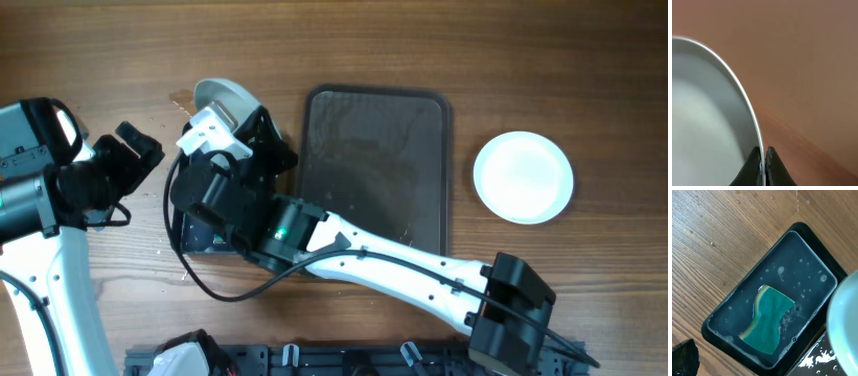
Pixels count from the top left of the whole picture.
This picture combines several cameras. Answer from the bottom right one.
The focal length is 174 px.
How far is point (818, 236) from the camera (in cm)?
38.2
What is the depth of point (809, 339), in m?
0.386
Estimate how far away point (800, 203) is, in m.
0.361
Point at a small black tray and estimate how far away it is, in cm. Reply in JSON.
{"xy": [720, 315], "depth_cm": 31.7}
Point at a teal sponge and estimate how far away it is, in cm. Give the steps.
Location: (768, 320)
Endpoints: (754, 348), (779, 291)
Apparent size = sqrt((779 - 754)^2 + (348 - 291)^2) = 62 px
True size ≈ 12.4 cm
Distance from the camera = focal length * true size / apparent size = 174 * 12.4 / 62 = 34.8 cm
